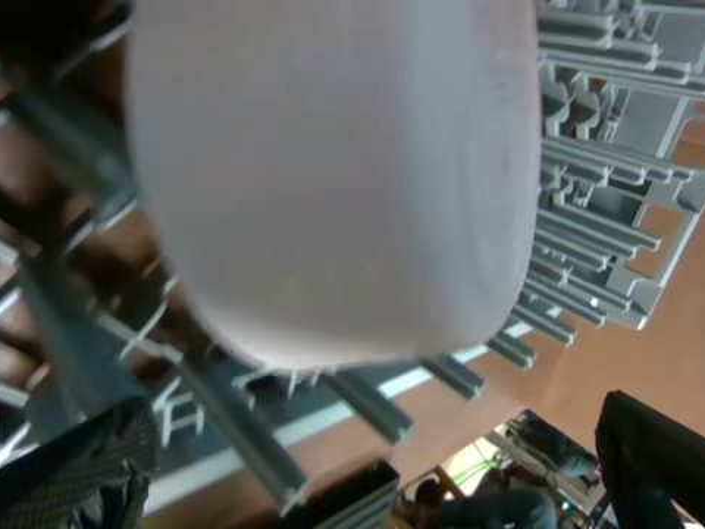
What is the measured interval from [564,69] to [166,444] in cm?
32.8

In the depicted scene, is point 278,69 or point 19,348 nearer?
point 278,69

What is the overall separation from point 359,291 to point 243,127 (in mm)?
33

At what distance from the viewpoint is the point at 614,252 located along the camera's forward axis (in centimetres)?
34.5

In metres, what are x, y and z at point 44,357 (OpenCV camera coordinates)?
(-0.111, 0.034, 0.175)

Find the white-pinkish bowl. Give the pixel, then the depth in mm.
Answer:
(335, 177), 74 mm

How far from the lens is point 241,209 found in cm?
7.8

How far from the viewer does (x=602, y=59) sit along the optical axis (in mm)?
208

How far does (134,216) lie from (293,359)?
0.371 ft

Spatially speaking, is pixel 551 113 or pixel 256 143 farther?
pixel 551 113

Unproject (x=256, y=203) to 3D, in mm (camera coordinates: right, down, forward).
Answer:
(-15, -10, 77)

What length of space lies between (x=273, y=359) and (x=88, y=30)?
0.112 m

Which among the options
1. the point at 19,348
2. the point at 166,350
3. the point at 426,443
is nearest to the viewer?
the point at 19,348

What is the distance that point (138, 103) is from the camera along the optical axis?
0.077 meters

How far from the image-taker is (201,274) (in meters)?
0.083

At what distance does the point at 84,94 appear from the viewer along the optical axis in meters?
0.141

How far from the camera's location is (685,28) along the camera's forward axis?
0.350 metres

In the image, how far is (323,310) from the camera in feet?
0.279
